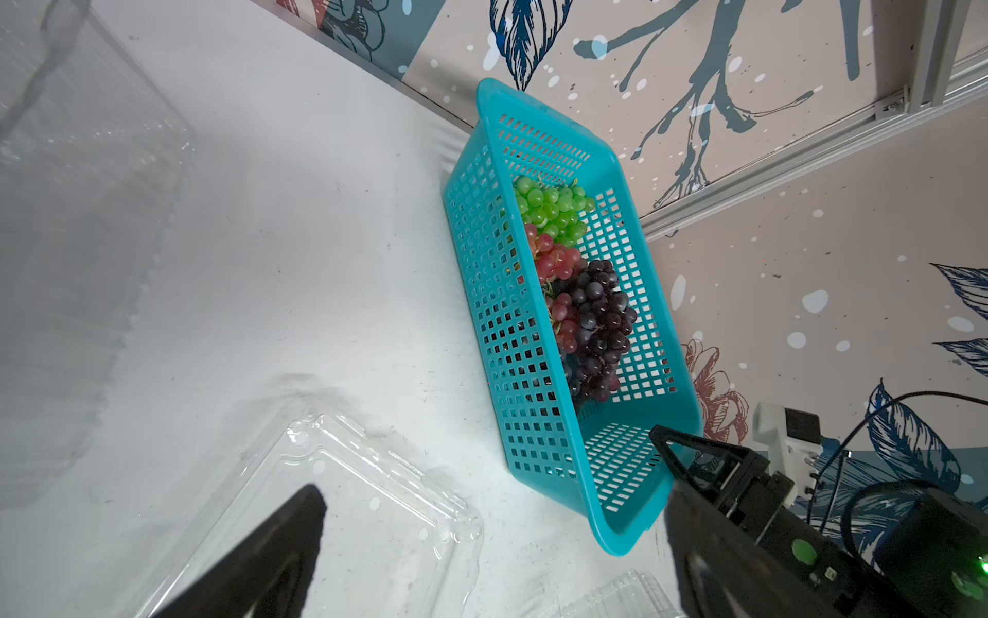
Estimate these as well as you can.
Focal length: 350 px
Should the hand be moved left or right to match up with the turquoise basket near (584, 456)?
right

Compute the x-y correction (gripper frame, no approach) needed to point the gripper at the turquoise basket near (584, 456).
right by 6.6 centimeters; down by 11.4 centimeters

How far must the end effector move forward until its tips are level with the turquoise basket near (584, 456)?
about 11.1 centimeters

